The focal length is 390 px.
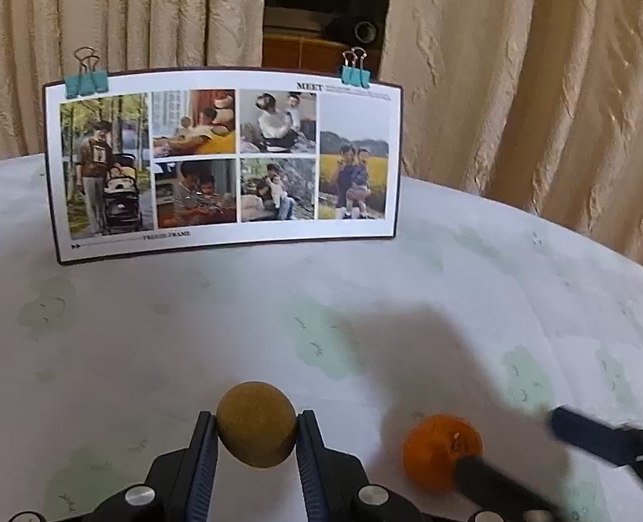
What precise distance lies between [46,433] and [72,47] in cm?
61.8

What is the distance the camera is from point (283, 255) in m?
0.302

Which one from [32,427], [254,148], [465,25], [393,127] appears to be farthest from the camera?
[465,25]

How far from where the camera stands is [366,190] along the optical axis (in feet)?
1.095

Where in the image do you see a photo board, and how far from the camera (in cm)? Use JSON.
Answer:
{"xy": [223, 162], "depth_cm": 28.0}

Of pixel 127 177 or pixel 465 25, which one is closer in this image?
pixel 127 177

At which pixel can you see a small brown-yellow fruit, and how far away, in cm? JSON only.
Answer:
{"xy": [256, 423], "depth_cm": 10.3}

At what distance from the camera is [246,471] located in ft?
0.498

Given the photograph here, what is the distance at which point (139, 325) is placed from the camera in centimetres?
21.3

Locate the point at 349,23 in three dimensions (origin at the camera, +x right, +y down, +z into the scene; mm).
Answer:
(67, -421, 585)

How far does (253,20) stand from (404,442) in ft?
1.917

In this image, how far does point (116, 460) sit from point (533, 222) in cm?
51.4

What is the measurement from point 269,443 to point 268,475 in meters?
0.067

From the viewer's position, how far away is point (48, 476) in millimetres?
121

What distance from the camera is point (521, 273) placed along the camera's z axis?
361mm

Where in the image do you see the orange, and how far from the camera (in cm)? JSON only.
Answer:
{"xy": [440, 450], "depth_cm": 15.0}

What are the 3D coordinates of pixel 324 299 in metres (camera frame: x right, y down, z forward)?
(0.002, 0.026, 0.266)

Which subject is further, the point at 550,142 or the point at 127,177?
the point at 550,142

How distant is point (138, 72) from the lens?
0.233m

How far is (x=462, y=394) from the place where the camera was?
217 millimetres
